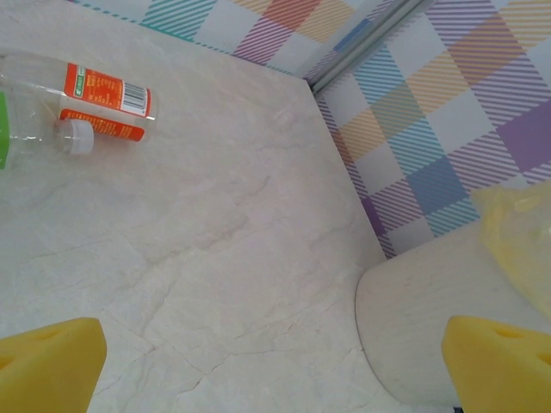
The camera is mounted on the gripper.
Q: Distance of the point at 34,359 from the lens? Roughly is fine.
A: Somewhere near 7 centimeters.
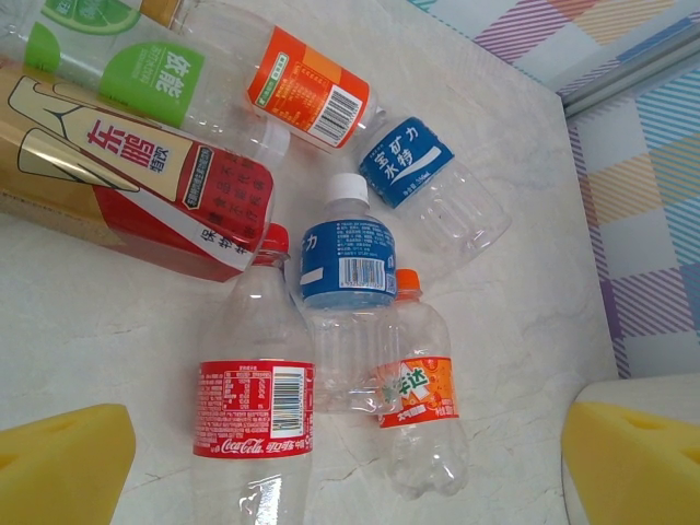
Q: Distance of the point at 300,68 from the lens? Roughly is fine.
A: Somewhere near 28 centimeters.
